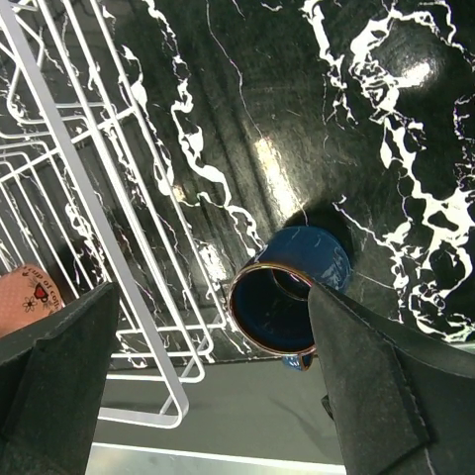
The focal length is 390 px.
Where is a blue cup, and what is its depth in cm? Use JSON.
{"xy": [269, 291], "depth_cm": 27.6}
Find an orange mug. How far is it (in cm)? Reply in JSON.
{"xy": [26, 296], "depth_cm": 39.0}
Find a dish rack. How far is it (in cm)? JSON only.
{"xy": [14, 124], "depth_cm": 39.3}
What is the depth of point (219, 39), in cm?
26.2
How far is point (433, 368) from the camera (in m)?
0.067
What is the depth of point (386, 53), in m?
0.221
